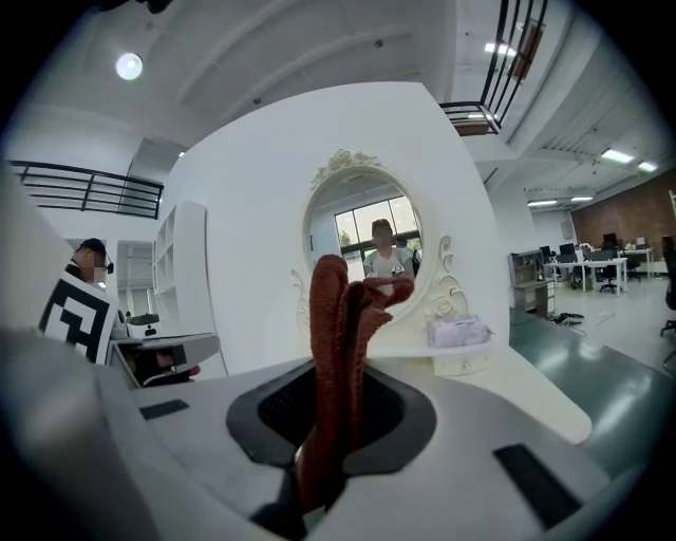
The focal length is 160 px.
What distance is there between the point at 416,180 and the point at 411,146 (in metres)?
0.161

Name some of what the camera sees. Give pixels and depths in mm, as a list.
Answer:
- cloth (331, 306): 97 mm

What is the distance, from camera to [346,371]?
0.088m

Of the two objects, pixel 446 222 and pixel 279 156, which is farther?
pixel 279 156

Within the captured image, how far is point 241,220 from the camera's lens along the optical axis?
81.2 cm

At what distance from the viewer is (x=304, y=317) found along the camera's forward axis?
63.8 centimetres

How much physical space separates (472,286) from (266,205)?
930mm

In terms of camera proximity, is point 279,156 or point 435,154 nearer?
point 435,154

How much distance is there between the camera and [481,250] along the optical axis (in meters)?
0.418

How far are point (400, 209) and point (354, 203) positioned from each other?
0.181 metres

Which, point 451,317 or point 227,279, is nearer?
point 451,317

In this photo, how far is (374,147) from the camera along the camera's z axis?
0.530 m

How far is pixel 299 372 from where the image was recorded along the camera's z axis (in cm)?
7.7

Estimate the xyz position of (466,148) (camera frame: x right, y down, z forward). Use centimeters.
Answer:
(49.7, -48.7, 42.2)

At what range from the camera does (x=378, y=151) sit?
1.724 feet

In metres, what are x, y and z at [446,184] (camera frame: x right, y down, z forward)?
(0.379, -0.314, 0.453)

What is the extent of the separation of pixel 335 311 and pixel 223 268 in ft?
3.564

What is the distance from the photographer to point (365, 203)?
581 mm
